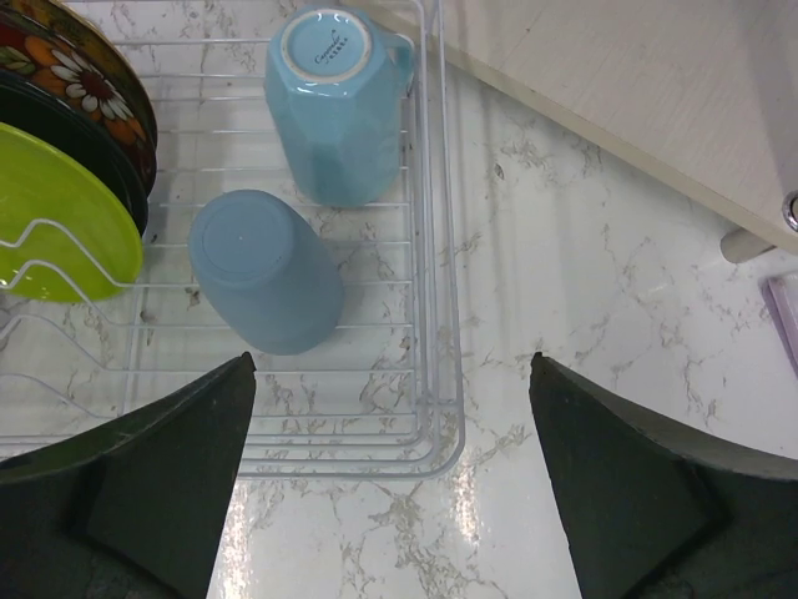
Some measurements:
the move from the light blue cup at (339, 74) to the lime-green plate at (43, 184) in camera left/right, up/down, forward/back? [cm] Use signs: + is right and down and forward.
[-16.5, 5.3, 1.4]
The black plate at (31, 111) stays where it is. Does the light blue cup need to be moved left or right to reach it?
left
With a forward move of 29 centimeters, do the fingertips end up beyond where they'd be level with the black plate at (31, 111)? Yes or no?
yes
